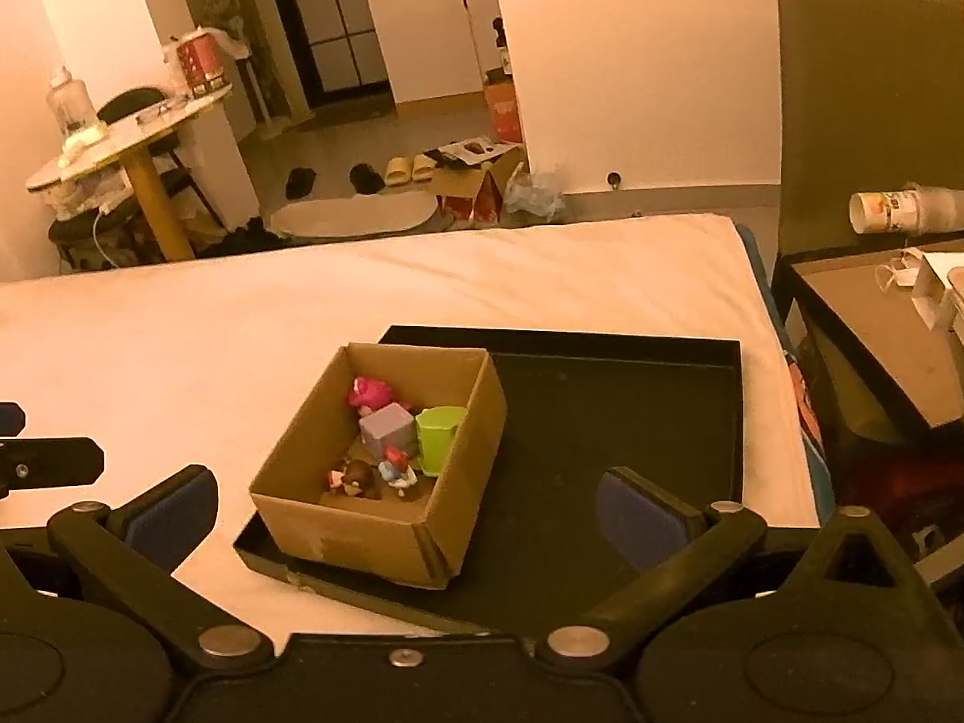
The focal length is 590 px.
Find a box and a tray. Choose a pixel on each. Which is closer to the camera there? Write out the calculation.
Box: at (358, 535), depth ≈ 41.7 cm
Tray: at (612, 408), depth ≈ 57.5 cm
Comparison: 41.7 < 57.5
Closer: box
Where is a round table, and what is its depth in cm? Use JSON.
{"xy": [135, 137], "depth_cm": 111.7}
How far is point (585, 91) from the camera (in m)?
1.595
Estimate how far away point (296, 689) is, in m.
0.048
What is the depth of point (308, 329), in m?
0.836
